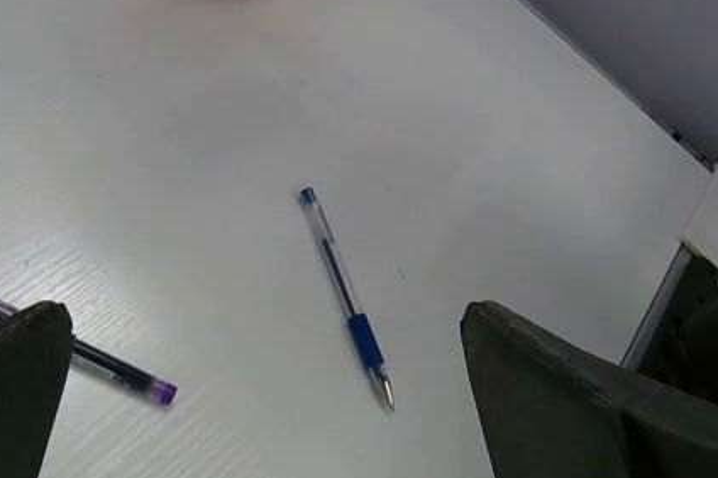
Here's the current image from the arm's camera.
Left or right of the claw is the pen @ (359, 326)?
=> right
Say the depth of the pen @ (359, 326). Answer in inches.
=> about 14.0 inches
